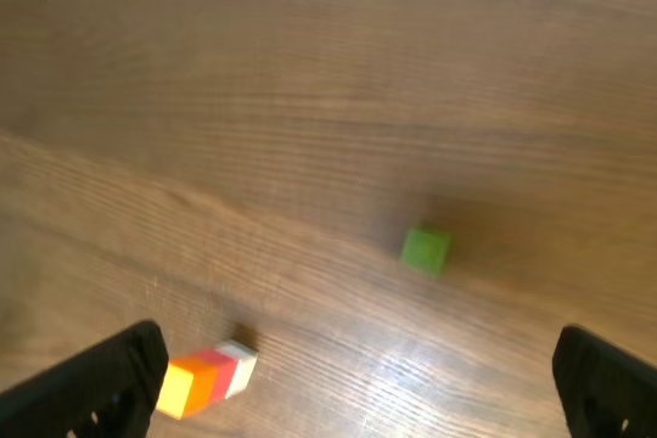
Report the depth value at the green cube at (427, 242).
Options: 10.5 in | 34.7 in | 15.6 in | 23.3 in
10.5 in
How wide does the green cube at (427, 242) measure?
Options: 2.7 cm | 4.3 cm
2.7 cm
